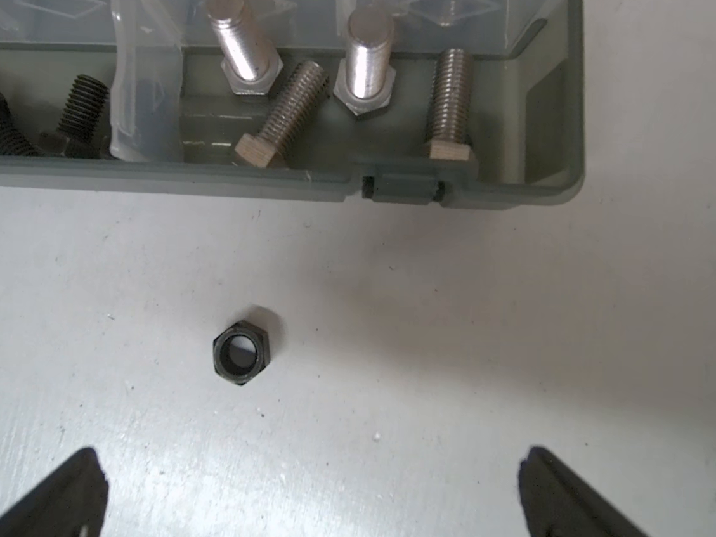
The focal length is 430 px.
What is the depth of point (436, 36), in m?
0.169
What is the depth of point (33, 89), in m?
0.194
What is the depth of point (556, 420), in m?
0.167
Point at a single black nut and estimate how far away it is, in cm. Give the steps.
Position in the image: (246, 350)
Edge pixels: (217, 373), (265, 331)
Span in pixels = sqrt((265 - 217)^2 + (373 - 331)^2) = 64 px
Real span: about 2.4 cm
Depth = focal length * real span / span in pixels = 430 * 2.4 / 64 = 16.1 cm
